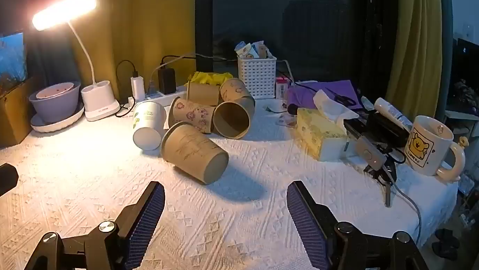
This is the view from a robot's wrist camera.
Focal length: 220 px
Suppose a haze effect is added that grows stronger toward the bottom of the picture; which of the desk lamp or the brown paper cup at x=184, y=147 looks hazier?
the brown paper cup
Were the wrist camera rolled upside down about its lens axis, would the desk lamp show up to the right or left of the brown paper cup?
right
Hooking the desk lamp and towing it rightward across the picture would take it which way, toward the centre or away from the centre?
toward the centre
In a depth visualization where nearer surfaces are drawn brighter, which would appear darker, the desk lamp or the brown paper cup?
the desk lamp
When rendering a z-buffer whose values increase with distance from the camera, which has the larger value, the brown paper cup or the desk lamp?
the desk lamp
